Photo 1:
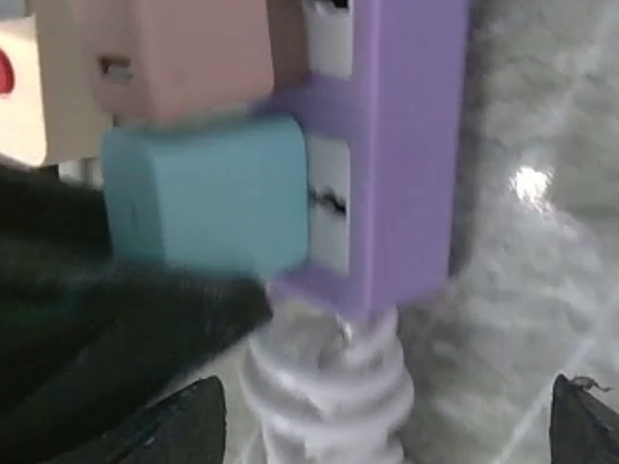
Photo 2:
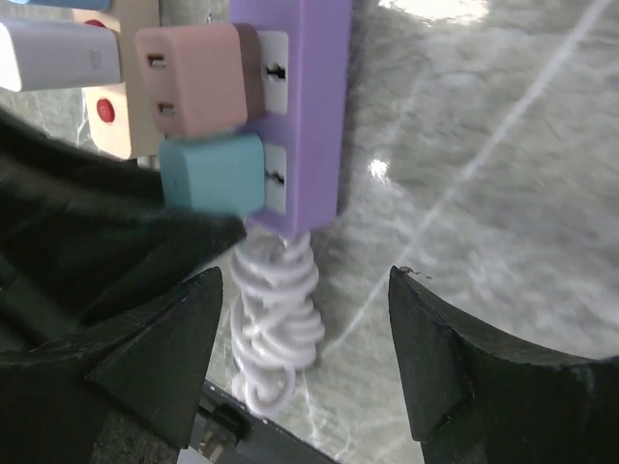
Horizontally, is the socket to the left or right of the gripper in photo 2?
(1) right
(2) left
2
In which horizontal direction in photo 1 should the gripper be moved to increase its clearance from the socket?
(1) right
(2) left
1
